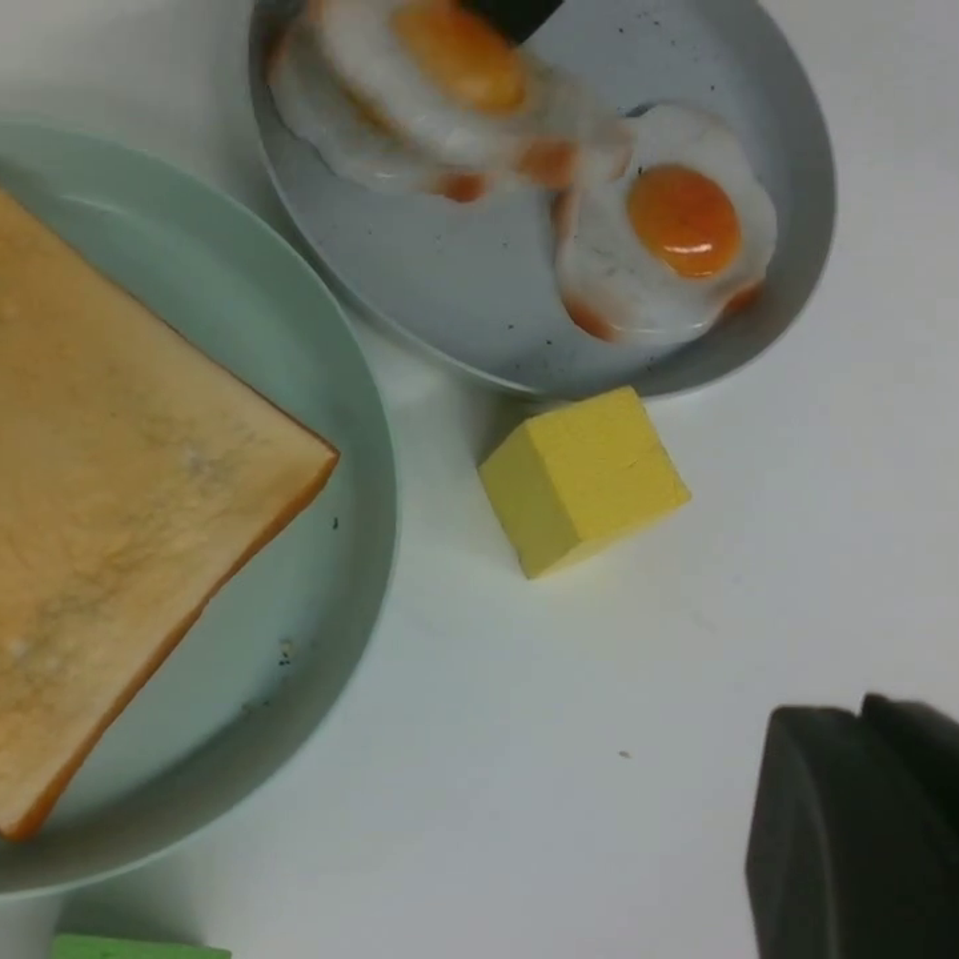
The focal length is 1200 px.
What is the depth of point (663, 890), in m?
0.309
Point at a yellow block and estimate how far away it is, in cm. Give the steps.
Pixel: (581, 477)
Opposite edges: (497, 516), (659, 439)
Span in the image = sqrt((659 - 497)^2 + (516 - 439)^2) = 179 px
Real span ≈ 4.7 cm
Depth = focal length * real span / span in the image = 1200 * 4.7 / 179 = 31.5 cm
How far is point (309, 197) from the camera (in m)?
0.343
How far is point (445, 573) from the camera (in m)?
0.321
